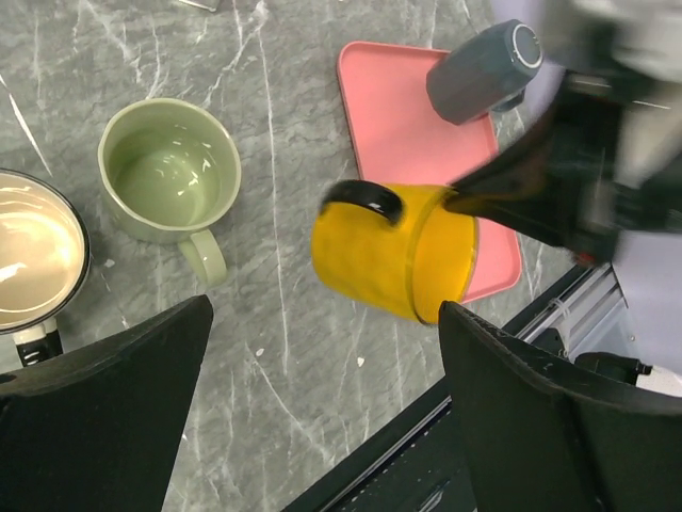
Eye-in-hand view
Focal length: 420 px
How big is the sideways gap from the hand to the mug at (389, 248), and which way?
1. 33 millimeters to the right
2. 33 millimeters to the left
1
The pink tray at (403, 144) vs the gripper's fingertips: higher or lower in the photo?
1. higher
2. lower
1
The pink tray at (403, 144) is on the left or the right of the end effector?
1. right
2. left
1
